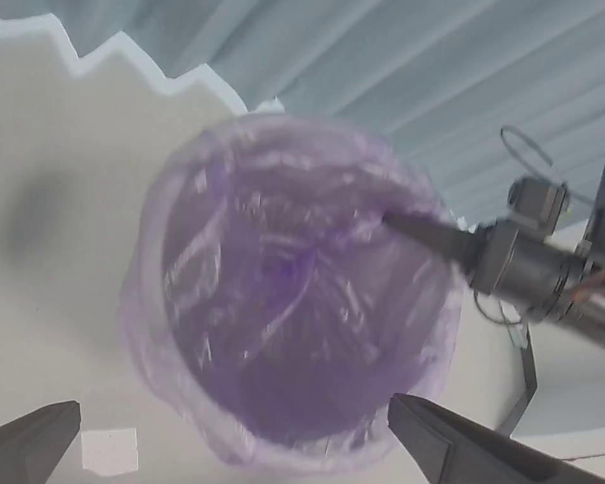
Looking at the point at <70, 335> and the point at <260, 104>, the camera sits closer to the point at <70, 335>.
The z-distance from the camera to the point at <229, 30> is 23.9 in.
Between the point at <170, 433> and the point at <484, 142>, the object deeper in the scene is the point at <484, 142>.
